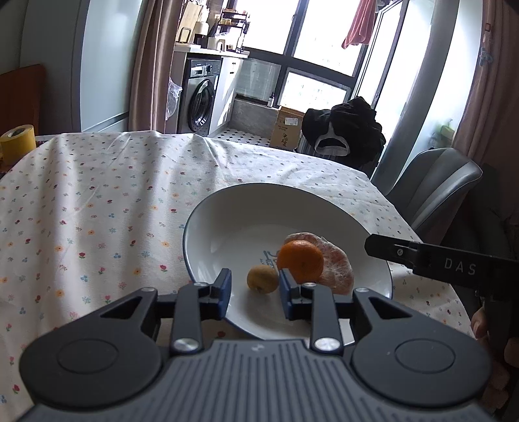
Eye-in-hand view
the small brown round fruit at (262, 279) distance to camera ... 0.200 metres
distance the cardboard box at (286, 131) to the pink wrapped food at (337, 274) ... 2.325 metres
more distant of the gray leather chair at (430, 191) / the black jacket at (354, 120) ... The black jacket
